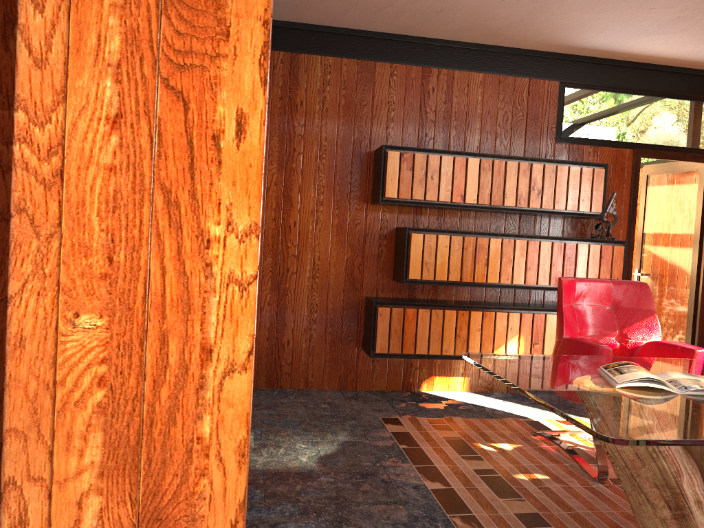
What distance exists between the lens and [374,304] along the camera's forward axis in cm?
414

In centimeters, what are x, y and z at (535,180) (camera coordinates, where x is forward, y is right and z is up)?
(426, 128, 58)

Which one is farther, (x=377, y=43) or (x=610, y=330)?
(x=377, y=43)

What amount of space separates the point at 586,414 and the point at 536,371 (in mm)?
584

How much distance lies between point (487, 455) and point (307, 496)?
110 cm

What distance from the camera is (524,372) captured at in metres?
2.33

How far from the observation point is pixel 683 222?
5.09 metres

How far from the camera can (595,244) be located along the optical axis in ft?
14.4

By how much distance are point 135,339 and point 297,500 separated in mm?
1910

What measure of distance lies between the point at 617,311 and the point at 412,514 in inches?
72.6

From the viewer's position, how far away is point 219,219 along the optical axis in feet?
2.87

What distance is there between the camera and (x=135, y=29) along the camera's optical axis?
841mm

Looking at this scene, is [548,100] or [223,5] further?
[548,100]

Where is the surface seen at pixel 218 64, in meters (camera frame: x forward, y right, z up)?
(0.86, -0.19, 0.28)

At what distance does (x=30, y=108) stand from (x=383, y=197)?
133 inches

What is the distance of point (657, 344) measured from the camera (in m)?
3.30

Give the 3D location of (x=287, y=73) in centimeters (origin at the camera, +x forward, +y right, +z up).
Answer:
(426, -45, 133)

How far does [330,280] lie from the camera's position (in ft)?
14.4

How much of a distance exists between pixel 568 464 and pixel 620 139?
271 centimetres

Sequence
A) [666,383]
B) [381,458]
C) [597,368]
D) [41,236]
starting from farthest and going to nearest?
[381,458], [597,368], [666,383], [41,236]

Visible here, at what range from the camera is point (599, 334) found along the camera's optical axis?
3548 mm

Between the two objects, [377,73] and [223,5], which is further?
[377,73]

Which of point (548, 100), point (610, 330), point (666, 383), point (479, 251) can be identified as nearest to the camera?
point (666, 383)
